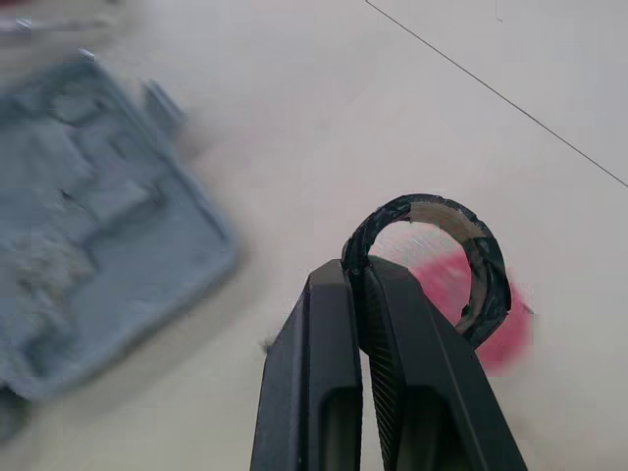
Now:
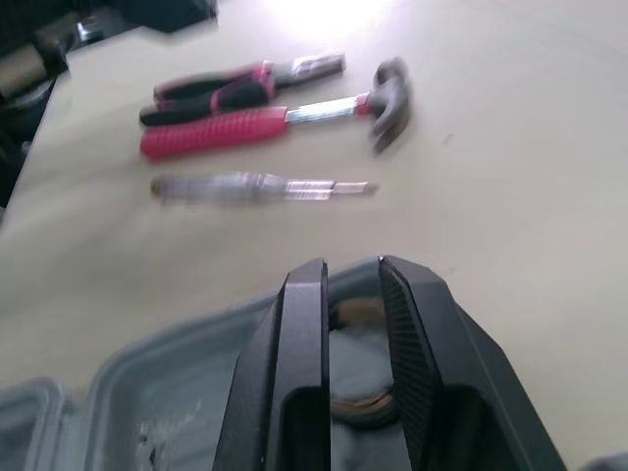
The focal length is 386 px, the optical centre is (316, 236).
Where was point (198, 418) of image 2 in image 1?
[15, 162]
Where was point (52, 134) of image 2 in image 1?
out of view
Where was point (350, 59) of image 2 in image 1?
out of view
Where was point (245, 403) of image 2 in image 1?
on the gripper
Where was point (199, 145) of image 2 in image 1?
out of view
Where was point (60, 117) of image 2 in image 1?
out of view
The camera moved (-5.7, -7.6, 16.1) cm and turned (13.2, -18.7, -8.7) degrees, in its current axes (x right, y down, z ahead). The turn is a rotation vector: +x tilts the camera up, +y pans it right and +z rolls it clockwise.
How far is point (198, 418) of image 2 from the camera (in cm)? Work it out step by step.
Same point in image 1: (15, 162)
Lens distortion: small
With the camera's turn undone = (15, 162) rotated by (-13.2, 18.7, 8.7) degrees = (191, 229)
Shift in y = 229 - 418 = -189 px
Pixels from centre = 229 - 236 = -7 px
Depth = (focal length * move down - pixels from centre * move ahead) / shift = (386 * (-7.6) - (-7) * 16.1) / (-189) = (-2933.6 - (-112.7)) / (-189) = -2820.9 / (-189) = 14.9 cm
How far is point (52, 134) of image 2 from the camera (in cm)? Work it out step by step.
Same point in image 1: out of view, so can't triangulate
Estimated depth: about 36.7 cm
